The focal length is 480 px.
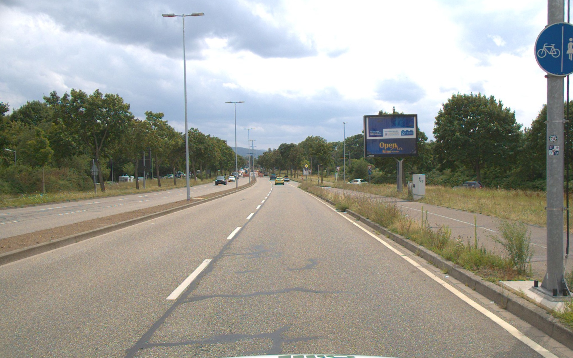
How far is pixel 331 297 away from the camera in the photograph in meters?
6.13

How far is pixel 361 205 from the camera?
18708 millimetres

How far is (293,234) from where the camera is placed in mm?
12670

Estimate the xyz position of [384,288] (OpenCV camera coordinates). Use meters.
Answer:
(1.28, 1.46, 6.60)

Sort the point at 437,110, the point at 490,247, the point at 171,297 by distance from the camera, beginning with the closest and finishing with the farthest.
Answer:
1. the point at 171,297
2. the point at 490,247
3. the point at 437,110

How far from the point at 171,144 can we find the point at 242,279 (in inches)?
2664

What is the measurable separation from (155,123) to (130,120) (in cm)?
2404

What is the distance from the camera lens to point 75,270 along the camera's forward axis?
25.3ft

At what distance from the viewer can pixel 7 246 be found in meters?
9.14

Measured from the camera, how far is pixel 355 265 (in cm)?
836

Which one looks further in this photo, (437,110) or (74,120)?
(437,110)

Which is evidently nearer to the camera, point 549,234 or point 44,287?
point 44,287

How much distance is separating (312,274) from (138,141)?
59967 millimetres

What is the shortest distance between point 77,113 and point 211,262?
144 ft

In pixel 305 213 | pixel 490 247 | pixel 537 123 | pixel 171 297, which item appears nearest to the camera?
pixel 171 297

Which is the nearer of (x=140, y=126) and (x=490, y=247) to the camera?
(x=490, y=247)

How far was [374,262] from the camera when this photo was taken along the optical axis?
8613 mm

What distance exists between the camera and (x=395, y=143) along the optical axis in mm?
33830

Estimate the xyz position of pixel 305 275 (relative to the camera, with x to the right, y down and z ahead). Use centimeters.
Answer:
(22, 147, 750)

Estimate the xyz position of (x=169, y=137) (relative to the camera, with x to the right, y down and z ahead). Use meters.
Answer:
(-18.68, -5.63, 74.26)

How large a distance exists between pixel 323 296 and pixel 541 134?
56.6 meters

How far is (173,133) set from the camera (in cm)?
7418

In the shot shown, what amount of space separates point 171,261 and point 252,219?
850 centimetres
